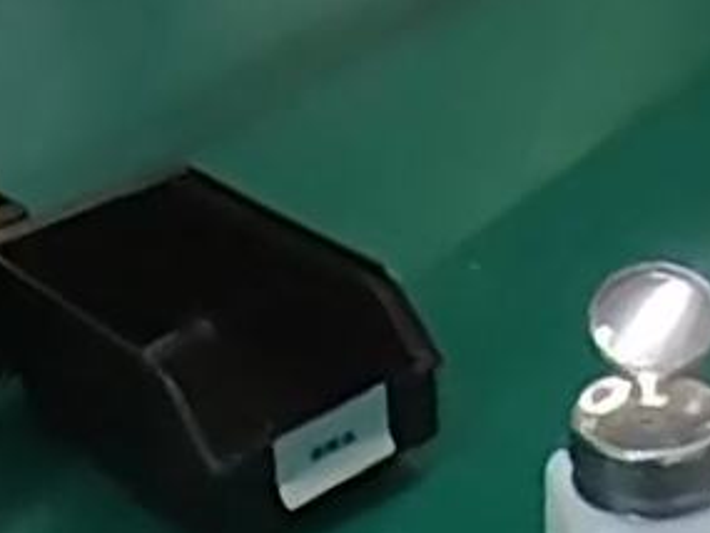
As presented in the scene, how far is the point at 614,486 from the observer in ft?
1.382

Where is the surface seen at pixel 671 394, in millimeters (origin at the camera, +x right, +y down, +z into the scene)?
(81, 33, 440)

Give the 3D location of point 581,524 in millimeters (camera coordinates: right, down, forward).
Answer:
(57, 65, 429)

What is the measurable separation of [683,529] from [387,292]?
0.656 feet

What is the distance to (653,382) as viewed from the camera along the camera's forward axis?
43.7 centimetres

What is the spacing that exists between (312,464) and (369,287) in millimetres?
66

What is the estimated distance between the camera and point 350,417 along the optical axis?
584 millimetres

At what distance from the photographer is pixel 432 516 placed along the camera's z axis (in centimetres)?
58.9

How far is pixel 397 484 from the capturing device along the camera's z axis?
607 millimetres

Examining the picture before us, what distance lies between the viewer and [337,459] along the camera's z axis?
1.919ft

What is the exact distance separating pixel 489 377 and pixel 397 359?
0.067 meters

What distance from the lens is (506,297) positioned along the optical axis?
2.295 feet

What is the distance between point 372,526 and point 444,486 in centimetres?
3.1

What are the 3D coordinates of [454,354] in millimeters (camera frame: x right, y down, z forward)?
(39, 35, 661)

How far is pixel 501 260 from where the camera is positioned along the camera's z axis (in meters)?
0.726

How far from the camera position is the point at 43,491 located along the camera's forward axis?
608mm
